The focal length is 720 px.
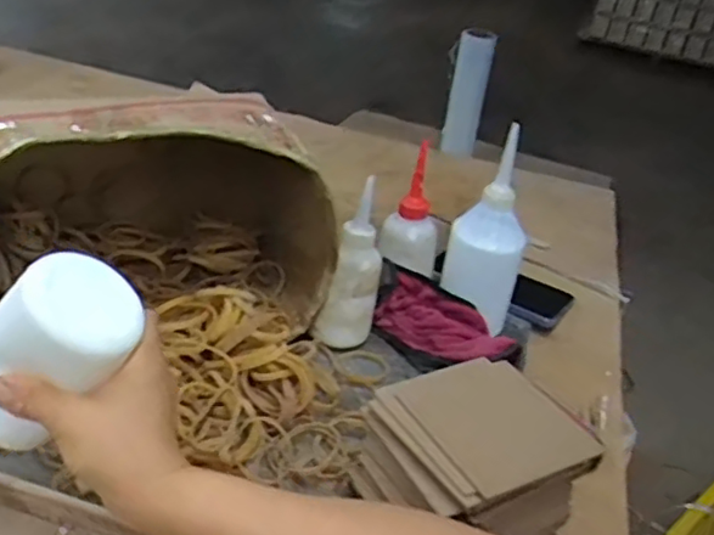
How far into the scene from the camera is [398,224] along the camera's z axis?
2.357ft

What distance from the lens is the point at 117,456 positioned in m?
0.39

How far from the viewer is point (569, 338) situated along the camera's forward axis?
0.76m

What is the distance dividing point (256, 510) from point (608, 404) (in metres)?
0.41

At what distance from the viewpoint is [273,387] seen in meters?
0.59

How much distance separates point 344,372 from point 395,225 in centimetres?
16.0

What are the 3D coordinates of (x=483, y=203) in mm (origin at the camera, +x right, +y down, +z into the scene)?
(118, -59, 670)

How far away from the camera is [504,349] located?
645 millimetres

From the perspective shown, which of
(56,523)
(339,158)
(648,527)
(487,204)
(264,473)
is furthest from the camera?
(648,527)

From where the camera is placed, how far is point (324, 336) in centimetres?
67.9

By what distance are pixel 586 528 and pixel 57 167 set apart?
1.923 ft

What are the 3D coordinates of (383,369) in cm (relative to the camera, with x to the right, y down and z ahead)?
(2.5, 9.4, 66.7)

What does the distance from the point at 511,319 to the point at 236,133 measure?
1.203 ft

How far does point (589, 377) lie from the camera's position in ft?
2.38

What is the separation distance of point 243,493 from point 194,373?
213mm

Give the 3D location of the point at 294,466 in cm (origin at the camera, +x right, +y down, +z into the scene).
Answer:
(-4.6, 14.8, 53.7)

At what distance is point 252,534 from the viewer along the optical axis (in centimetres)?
37.8

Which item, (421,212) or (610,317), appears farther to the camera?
(610,317)

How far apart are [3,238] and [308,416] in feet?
1.05

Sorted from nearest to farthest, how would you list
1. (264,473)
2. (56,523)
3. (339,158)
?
1. (56,523)
2. (264,473)
3. (339,158)

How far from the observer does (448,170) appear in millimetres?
1119

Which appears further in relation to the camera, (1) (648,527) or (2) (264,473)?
(1) (648,527)

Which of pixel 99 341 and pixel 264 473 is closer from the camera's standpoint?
pixel 99 341
